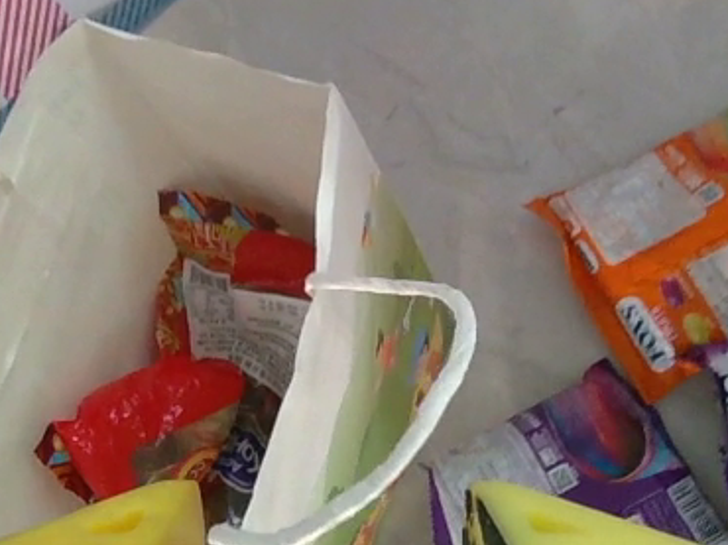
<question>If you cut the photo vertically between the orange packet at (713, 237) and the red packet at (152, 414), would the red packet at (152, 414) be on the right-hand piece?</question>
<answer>no</answer>
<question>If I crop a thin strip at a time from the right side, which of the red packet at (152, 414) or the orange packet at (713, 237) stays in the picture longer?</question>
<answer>the red packet</answer>
